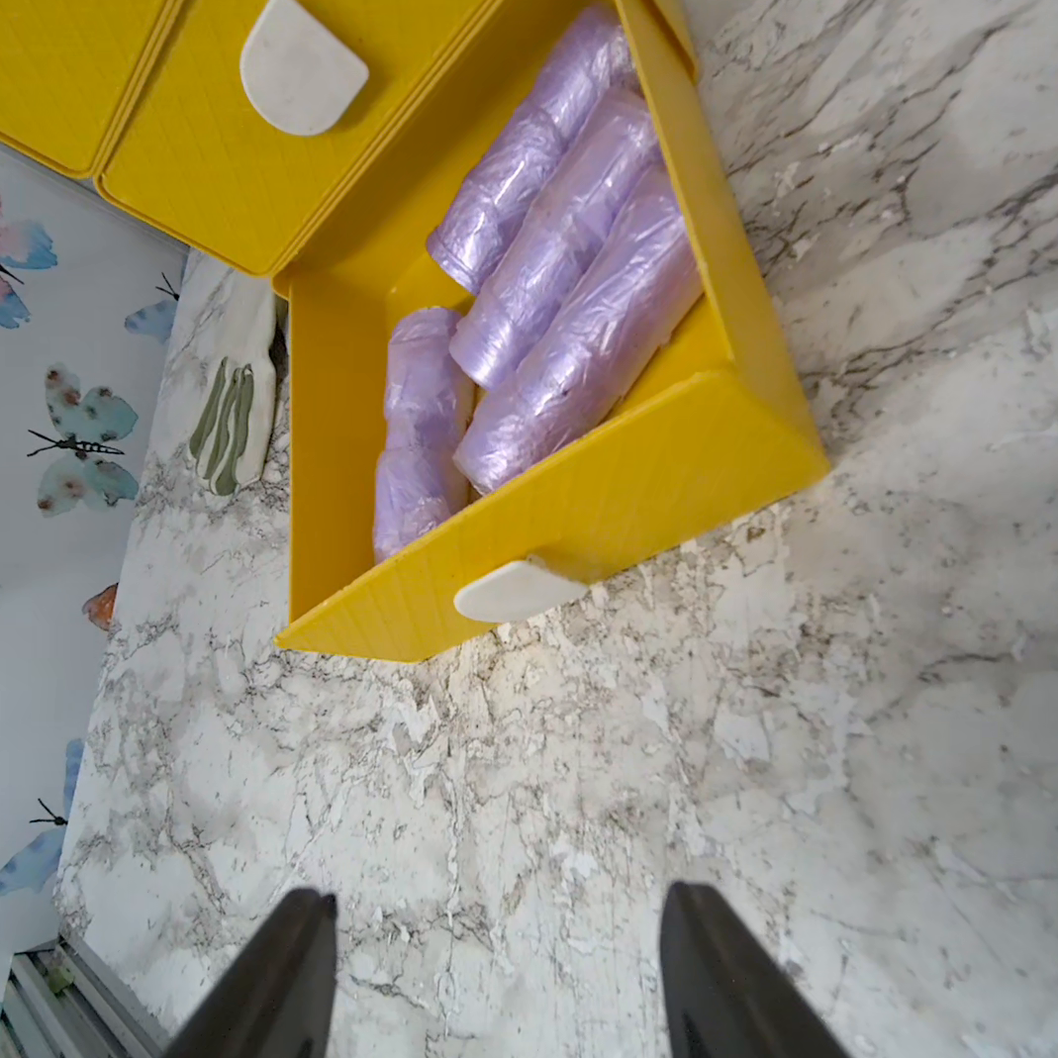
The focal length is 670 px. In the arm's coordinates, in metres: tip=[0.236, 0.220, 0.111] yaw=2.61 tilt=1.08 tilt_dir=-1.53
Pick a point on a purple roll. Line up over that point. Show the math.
Purple roll: at (636, 293)
Where the gripper would land: (792, 892)
Gap right in the image ≈ -0.007 m
Gap up in the image ≈ 0.155 m
Image right, in the arm's axes = (cos(yaw), sin(yaw)) = (cos(2.61), sin(2.61)) = (-0.862, 0.507)
Image up, in the arm's axes = (-sin(yaw), cos(yaw)) = (-0.507, -0.862)
Move = gap right × image right + gap up × image up = -0.007 × (-0.862, 0.507) + 0.155 × (-0.507, -0.862) = (-0.073, -0.137) m
Target = tip + move = (0.236, 0.220) + (-0.073, -0.137) = (0.163, 0.083) m
Distance to move = √((-0.073)² + (-0.137)²) = 0.155 m
Lined up before moving (within 0.02 m)? 0.155 ≥ 0.02, so no
